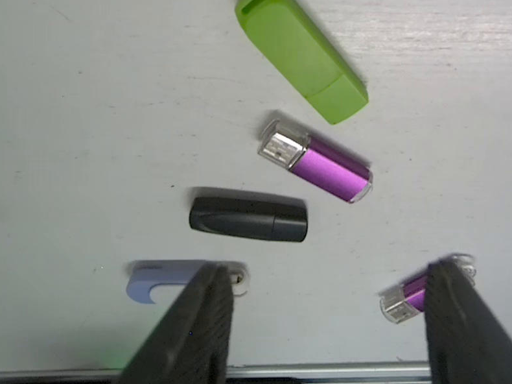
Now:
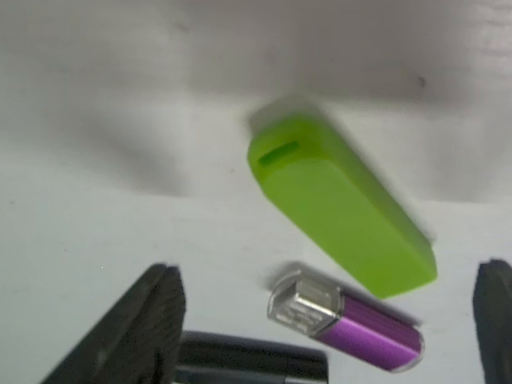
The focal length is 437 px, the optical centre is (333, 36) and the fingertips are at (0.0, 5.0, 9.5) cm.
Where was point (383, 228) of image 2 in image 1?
[329, 65]
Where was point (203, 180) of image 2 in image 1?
[207, 42]
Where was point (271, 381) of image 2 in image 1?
[263, 222]
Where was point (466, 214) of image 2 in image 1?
[383, 53]
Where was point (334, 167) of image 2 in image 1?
[290, 14]
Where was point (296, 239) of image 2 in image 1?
[273, 84]
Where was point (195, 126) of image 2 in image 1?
out of view
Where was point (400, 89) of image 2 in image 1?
out of view
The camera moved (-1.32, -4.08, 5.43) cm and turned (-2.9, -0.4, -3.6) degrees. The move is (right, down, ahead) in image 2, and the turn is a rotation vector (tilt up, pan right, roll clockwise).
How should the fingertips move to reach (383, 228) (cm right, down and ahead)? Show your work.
In image 1: (329, 65)
Lens distortion: small
With the camera's turn undone = (329, 65) rotated by (2.9, 0.4, 3.6) degrees = (331, 43)
Shift in y = 43 − 228 = -185 px
Pixels from centre = 43 − 36 = 7 px
Depth = (focal length × move down − pixels from centre × move ahead) / shift = (437 × (-4.08) − 7 × 5.43) / (-185) = (-1782.96 − 38.01) / (-185) = -1820.97 / (-185) = 9.8 cm
Right of the camera ≈ 1.1 cm
Down from the camera ≈ 4.1 cm
Offset = (right, down, depth) − fingertips = (1.1, 4.1, 9.8) − (0.0, 5.0, 9.5) = (1.1, -0.9, 0.3) cm
Between the fingers? maybe
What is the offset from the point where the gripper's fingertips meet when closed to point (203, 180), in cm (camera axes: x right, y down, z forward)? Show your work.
In image 1: (207, 42)
Lens distortion: small
With the camera's turn undone = (207, 42) rotated by (2.9, 0.4, 3.6) degrees = (211, 12)
Shift in y = 12 − 180 = -168 px
Pixels from centre = 12 − 36 = -24 px
Depth = (focal length × move down − pixels from centre × move ahead) / shift = (437 × (-4.08) − (-24) × 5.43) / (-168) = (-1782.96 − (-130.32)) / (-168) = -1652.64 / (-168) = 9.8 cm
Right of the camera ≈ -2.9 cm
Down from the camera ≈ 3.0 cm
Offset = (right, down, depth) − fingertips = (-2.9, 3.0, 9.8) − (0.0, 5.0, 9.5) = (-2.9, -2.0, 0.3) cm
Between the fingers? maybe
